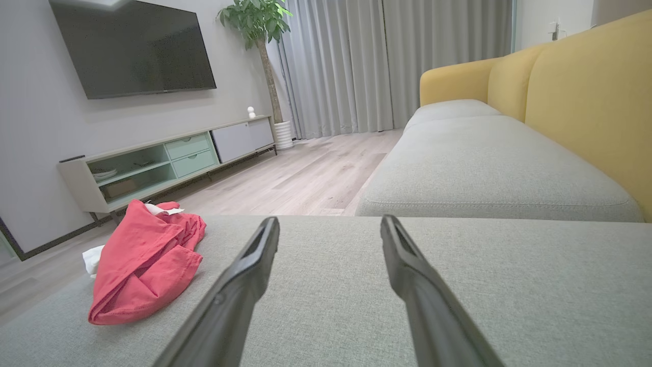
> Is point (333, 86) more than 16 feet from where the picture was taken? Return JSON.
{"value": false}
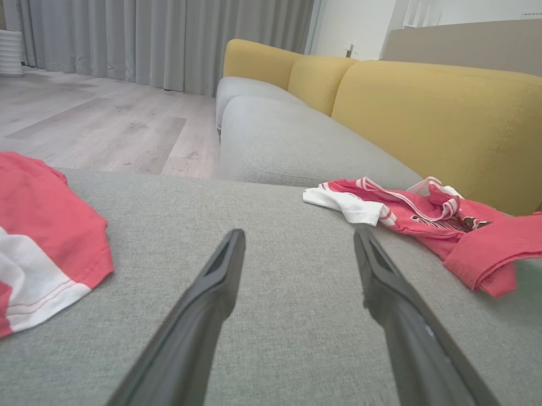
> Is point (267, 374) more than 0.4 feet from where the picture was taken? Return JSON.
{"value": true}
